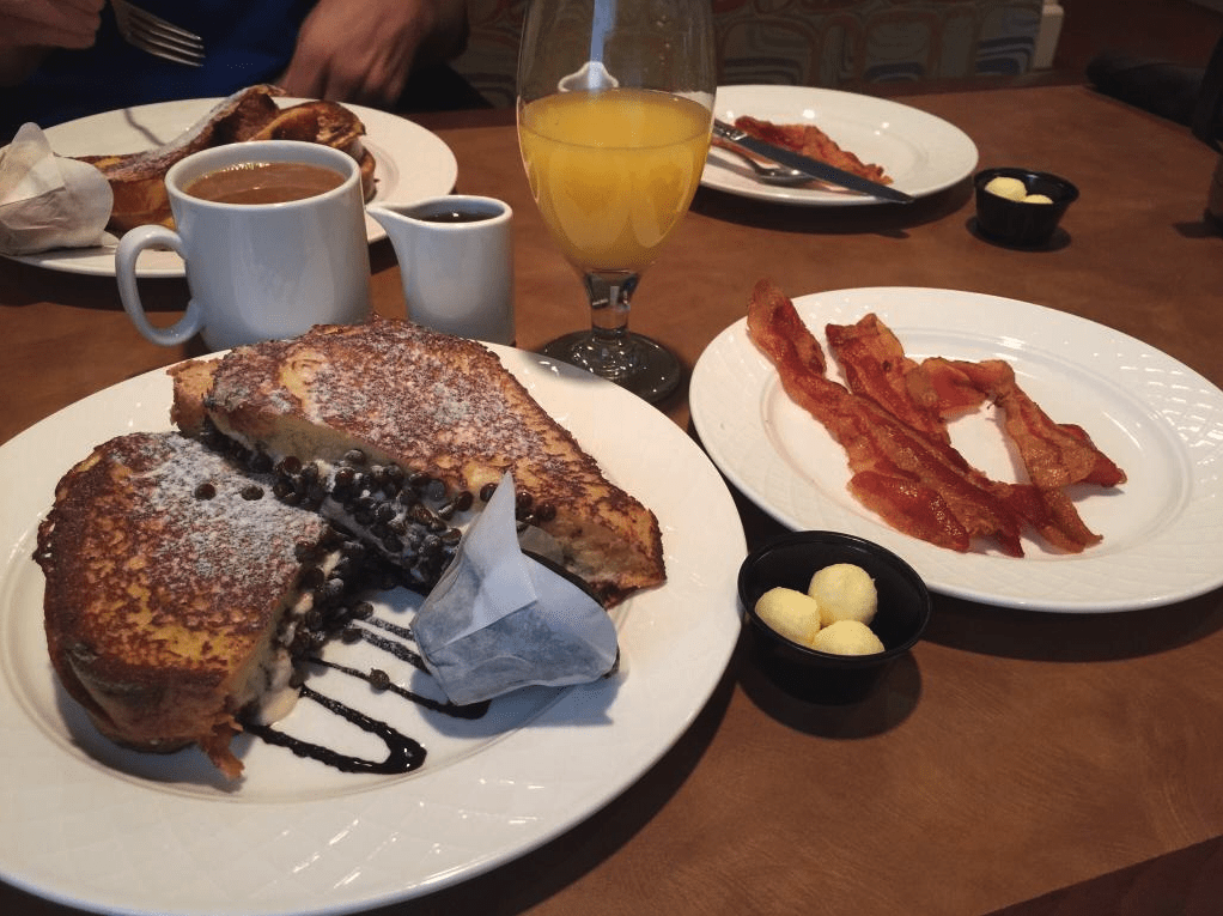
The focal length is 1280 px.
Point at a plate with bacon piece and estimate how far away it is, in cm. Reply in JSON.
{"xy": [838, 145], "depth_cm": 74.6}
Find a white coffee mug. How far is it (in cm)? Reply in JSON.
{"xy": [257, 253], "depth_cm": 49.9}
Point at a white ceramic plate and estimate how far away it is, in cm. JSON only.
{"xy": [168, 120], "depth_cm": 71.8}
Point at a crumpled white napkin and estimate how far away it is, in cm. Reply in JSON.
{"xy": [510, 618], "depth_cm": 37.5}
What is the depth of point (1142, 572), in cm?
42.1
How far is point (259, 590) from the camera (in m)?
0.409
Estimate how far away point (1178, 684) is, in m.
0.409
